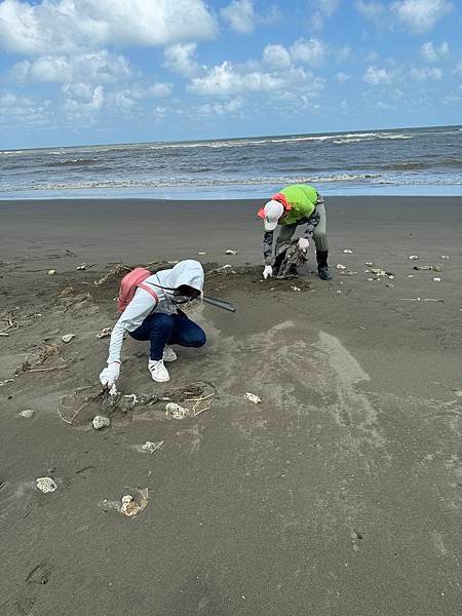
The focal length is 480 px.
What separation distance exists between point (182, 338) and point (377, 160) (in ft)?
74.6

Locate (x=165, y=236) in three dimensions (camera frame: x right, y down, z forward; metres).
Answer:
(-1.33, -1.45, 9.72)

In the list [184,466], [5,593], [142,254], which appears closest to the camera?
[5,593]

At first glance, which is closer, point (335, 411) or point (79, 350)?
point (335, 411)

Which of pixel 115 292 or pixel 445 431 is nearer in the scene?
pixel 445 431

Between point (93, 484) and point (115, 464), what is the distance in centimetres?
19

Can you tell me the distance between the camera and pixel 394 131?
2945 inches

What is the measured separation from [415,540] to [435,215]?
9.33 m

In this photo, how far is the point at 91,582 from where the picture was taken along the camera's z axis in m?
2.16

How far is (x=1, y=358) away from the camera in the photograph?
14.7 feet

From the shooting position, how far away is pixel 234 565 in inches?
87.0

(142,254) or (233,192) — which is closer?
(142,254)

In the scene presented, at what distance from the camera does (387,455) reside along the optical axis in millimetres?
2889

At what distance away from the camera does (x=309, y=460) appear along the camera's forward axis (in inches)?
113

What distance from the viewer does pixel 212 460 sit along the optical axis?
294cm

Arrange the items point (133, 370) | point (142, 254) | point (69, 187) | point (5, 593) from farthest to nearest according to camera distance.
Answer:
point (69, 187)
point (142, 254)
point (133, 370)
point (5, 593)

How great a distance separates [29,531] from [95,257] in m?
6.26

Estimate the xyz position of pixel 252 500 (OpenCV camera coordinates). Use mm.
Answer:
(114, 1042, 2588)

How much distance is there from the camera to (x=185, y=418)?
11.0 feet

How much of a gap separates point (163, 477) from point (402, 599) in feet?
4.56

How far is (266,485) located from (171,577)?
0.74m

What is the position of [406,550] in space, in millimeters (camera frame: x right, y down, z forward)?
(820, 1137, 2238)

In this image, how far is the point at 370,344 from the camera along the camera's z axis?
439 cm
